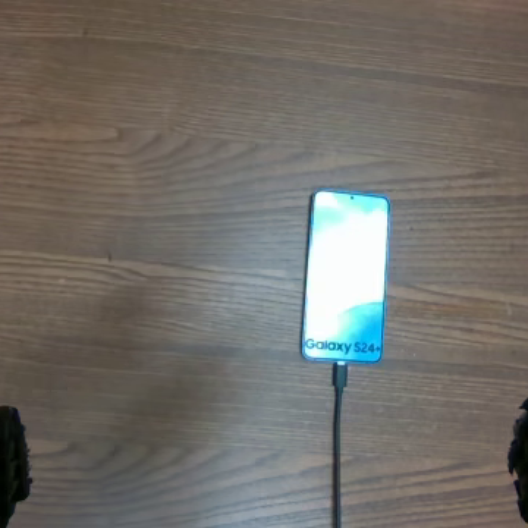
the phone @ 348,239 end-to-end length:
157 mm.
